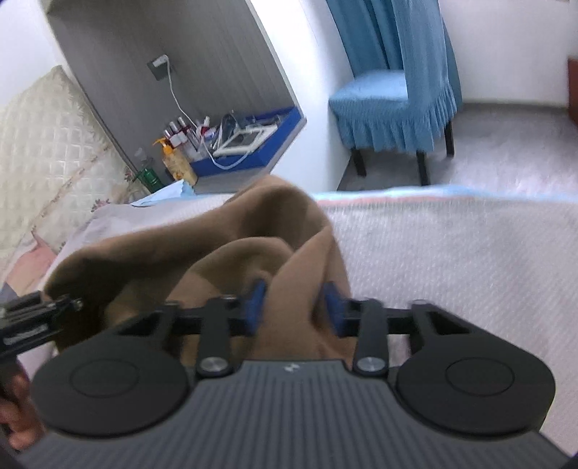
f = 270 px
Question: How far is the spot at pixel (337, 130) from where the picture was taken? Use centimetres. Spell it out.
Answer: One hundred two centimetres

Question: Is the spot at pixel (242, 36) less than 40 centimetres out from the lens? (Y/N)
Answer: N

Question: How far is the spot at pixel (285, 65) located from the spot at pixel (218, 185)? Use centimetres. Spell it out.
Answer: Forty-four centimetres

